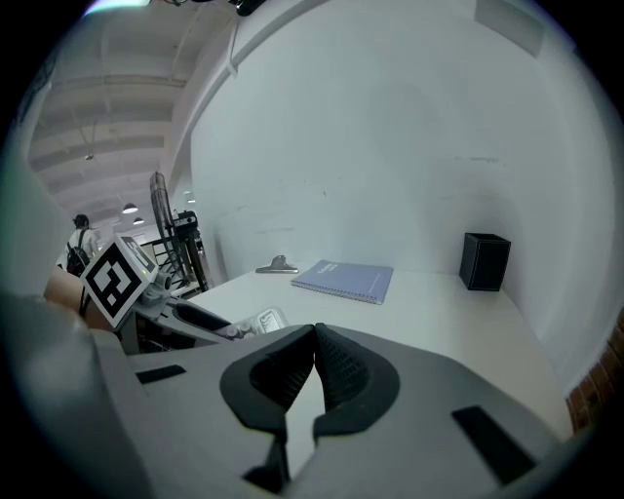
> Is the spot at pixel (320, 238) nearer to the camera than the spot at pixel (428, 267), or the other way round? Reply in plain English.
That's the spot at pixel (428, 267).
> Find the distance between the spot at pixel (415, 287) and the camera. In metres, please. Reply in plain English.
Maybe 0.317 metres.
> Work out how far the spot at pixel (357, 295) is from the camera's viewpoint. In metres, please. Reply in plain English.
0.313 metres, roughly.
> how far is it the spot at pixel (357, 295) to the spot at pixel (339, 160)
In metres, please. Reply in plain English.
About 0.408 metres, straight-line.
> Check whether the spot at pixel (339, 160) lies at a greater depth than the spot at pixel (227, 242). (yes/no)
no
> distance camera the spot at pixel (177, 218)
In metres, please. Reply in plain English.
Roughly 0.842 metres.
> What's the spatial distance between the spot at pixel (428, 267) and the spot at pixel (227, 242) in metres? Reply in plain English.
Best guess: 1.179 metres.
